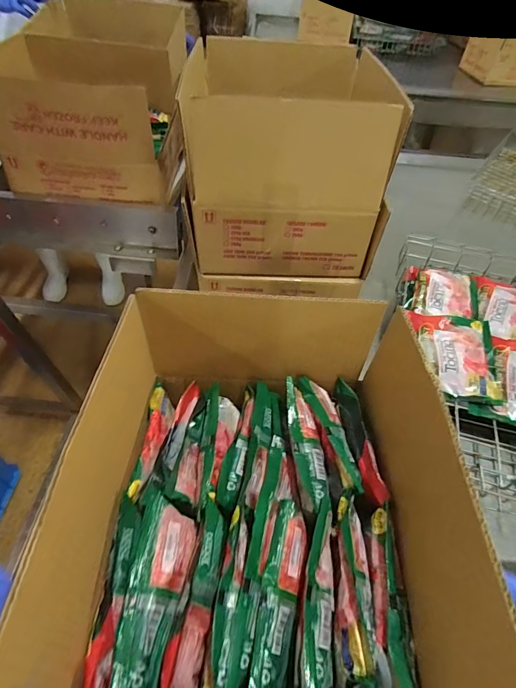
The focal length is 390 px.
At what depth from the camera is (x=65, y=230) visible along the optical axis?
82.7 centimetres

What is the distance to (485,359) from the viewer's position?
0.568m

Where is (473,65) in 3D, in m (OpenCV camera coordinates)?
(0.884, -1.142, 1.586)

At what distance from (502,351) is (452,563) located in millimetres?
410

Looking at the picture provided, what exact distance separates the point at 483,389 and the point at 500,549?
20.1 cm

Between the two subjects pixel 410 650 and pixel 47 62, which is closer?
pixel 410 650

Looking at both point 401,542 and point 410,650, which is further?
point 401,542

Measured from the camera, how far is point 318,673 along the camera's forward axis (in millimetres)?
286

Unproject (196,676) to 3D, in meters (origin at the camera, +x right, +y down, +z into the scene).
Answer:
(-0.045, 0.246, 0.286)

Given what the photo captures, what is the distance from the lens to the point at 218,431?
42.3cm

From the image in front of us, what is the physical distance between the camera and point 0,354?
1.473 meters

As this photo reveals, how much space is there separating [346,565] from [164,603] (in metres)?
0.154

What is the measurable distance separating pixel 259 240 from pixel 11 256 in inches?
61.17

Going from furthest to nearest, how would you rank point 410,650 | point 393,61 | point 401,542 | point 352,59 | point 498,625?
point 393,61 → point 352,59 → point 401,542 → point 410,650 → point 498,625

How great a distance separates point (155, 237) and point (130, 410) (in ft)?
1.786

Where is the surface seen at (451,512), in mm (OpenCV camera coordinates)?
(136, 119, 273)

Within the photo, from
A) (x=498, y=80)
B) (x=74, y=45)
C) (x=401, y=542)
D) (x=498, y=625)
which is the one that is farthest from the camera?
(x=498, y=80)

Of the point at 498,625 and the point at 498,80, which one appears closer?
the point at 498,625

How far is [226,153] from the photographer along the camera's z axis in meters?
0.481

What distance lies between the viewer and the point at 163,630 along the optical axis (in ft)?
0.992

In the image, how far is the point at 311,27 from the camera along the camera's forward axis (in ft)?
6.086

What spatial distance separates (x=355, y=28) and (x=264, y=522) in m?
2.315

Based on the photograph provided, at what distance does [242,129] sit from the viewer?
46.4cm
